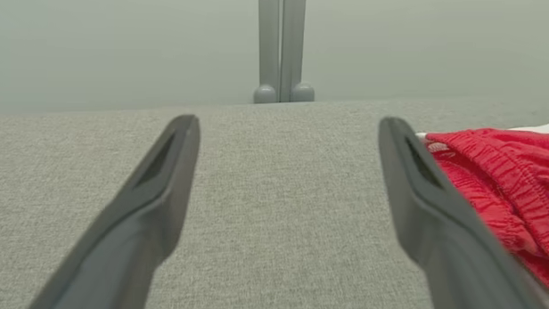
**Question:** Give me the range from the camera to the grey post at (x=269, y=14).
**Answer:** It's about 0.683 metres away.

**Question:** Between the spot at (x=210, y=268) and the spot at (x=398, y=20), which is further from where the shot was taken?
**Answer:** The spot at (x=398, y=20) is further away.

**Question:** Checking: how far is the grey post at (x=269, y=14) from the spot at (x=210, y=268)?
**Answer:** I'd say 0.521 metres.

**Question:** What is the depth value of the spot at (x=98, y=265)?
**Answer:** It's roughly 0.068 metres from the lens.

**Question:** Camera-to-spot at (x=474, y=6) range?
**Answer:** Estimated at 0.716 metres.

**Question:** between the spot at (x=109, y=20) and the spot at (x=455, y=101) which is further from camera
**Answer:** The spot at (x=109, y=20) is deeper.

